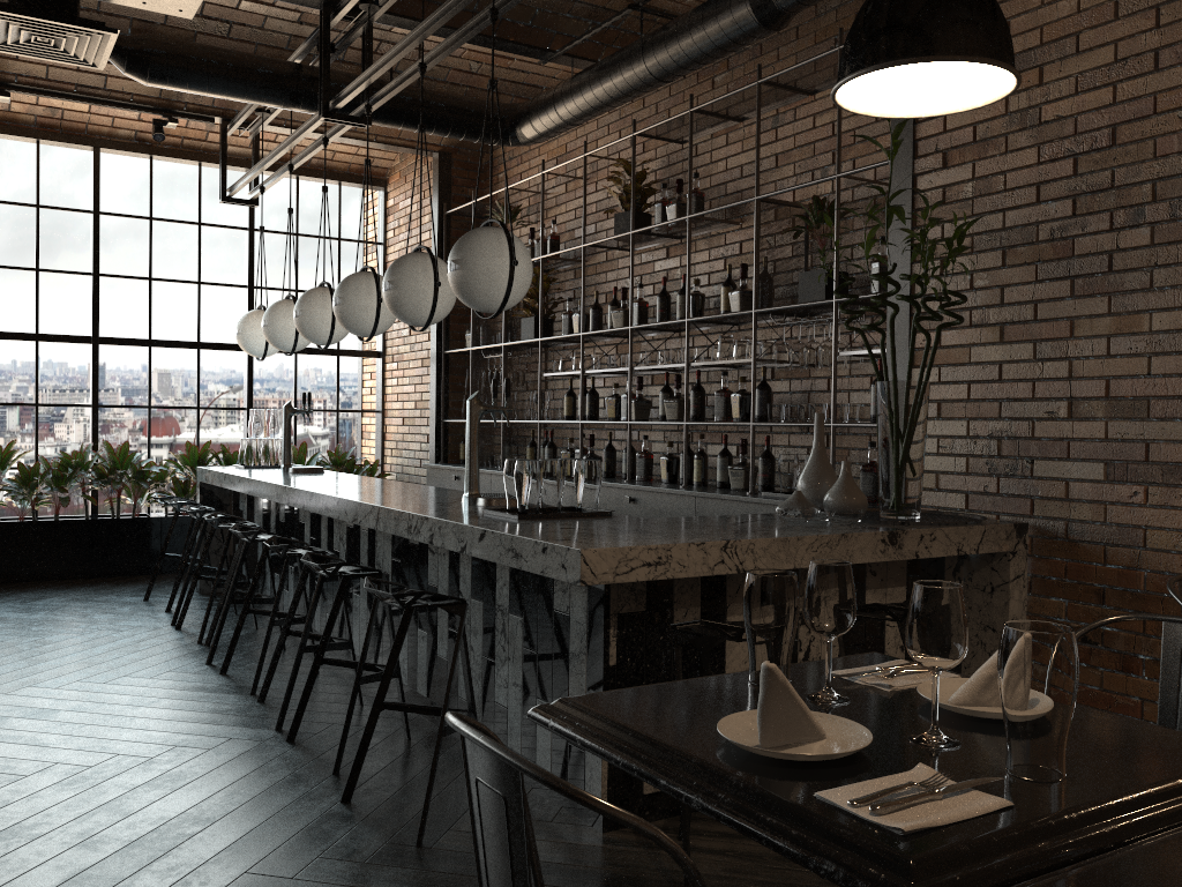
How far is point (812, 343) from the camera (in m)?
4.876
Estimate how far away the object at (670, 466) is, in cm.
607.0
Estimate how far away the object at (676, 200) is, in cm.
600.0
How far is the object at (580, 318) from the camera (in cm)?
694.4
